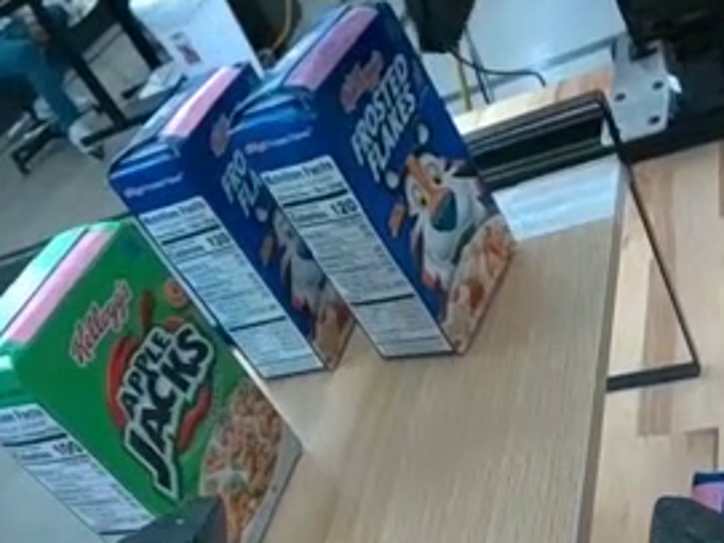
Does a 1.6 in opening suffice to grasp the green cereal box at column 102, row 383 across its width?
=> No
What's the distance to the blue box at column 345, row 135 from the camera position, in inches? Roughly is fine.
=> Close to 12 in.
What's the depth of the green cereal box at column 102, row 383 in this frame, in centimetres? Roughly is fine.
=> Depth: 28 cm.
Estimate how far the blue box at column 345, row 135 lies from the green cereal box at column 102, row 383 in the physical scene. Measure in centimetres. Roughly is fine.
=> I'd say 12 cm.
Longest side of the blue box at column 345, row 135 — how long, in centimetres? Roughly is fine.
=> My estimate is 13 cm.
